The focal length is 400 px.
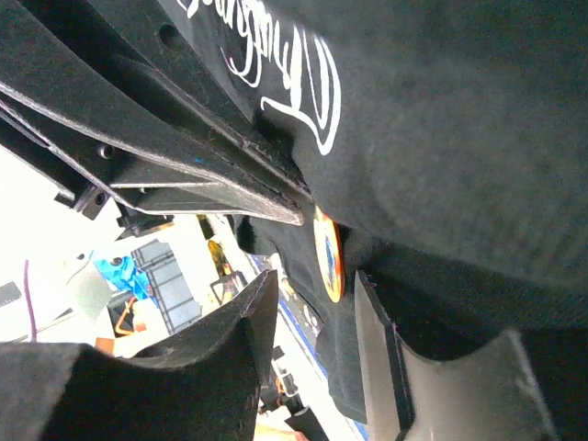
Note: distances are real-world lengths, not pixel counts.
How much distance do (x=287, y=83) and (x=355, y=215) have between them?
1.97 inches

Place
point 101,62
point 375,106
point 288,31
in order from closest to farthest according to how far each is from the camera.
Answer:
point 375,106, point 288,31, point 101,62

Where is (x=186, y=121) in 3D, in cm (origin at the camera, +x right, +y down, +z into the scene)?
(-4.0, -3.7, 15.3)

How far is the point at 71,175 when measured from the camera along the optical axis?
174 mm

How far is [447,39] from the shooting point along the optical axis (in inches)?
2.68

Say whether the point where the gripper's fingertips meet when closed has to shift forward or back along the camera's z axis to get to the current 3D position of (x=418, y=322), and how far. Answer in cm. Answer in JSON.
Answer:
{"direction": "back", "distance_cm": 6.1}

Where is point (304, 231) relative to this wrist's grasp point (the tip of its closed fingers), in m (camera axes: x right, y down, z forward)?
(-0.003, -0.015, 0.052)

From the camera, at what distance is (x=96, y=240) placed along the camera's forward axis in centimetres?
54.4

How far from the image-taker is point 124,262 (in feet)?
9.926

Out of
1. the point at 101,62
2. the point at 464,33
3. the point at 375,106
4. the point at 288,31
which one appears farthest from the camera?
the point at 101,62

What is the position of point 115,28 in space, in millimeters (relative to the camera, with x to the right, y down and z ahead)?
(-56, -60, 128)

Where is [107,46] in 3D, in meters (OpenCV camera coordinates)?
(-0.062, -0.058, 0.137)

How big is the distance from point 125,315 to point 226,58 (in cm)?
318.1

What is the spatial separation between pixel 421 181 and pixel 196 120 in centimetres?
9.5

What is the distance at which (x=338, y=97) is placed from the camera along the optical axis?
10.7cm

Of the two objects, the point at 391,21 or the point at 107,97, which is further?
the point at 107,97

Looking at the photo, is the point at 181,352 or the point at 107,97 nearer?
the point at 181,352

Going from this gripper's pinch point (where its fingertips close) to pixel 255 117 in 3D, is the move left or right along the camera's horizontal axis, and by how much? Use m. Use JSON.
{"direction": "left", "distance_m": 0.026}

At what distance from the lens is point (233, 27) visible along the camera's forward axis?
0.160 metres

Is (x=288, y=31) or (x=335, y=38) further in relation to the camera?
(x=288, y=31)

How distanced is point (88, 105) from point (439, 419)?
4.96 inches

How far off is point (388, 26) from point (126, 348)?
3.053m

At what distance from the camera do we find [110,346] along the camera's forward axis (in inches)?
107.51

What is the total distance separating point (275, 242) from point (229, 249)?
0.685m

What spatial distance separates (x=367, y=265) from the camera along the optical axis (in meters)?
0.146

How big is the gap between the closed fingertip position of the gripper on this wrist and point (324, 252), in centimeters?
2.3

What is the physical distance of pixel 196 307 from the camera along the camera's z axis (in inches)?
107.39
